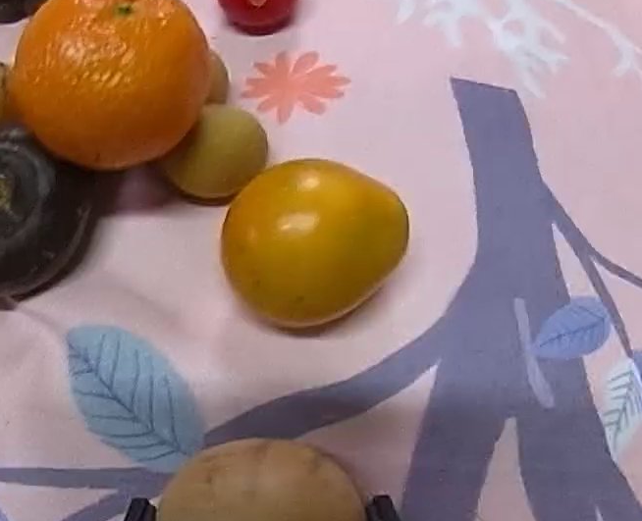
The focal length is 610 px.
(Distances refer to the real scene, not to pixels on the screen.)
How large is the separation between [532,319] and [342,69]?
0.10 m

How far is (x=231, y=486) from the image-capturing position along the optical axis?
0.332ft

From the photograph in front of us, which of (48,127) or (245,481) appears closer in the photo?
(245,481)

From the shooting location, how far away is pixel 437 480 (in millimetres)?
131

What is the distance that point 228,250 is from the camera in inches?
5.19

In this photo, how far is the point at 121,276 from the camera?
5.95 inches

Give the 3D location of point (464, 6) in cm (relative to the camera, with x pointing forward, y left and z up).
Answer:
(21.4, -5.6, 9.9)

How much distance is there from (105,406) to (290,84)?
113 millimetres

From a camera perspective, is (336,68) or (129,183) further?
(336,68)

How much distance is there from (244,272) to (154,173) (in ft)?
0.19

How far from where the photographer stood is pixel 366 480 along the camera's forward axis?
0.13 m

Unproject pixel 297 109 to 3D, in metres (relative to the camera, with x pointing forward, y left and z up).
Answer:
(0.182, 0.006, 0.047)

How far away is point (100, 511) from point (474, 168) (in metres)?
0.14

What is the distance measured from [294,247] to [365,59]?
0.10 metres

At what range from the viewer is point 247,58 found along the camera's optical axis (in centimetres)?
19.5

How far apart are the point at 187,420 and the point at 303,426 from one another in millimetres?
27

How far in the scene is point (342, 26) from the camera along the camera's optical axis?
0.669ft

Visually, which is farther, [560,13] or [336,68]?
[560,13]

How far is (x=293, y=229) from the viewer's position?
0.13 m

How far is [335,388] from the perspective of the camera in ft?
0.46

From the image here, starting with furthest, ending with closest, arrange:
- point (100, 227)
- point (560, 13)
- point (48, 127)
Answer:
point (560, 13), point (100, 227), point (48, 127)

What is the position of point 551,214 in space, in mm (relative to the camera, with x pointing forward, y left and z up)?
(169, -68, 15)

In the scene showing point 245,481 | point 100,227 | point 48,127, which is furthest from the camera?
point 100,227
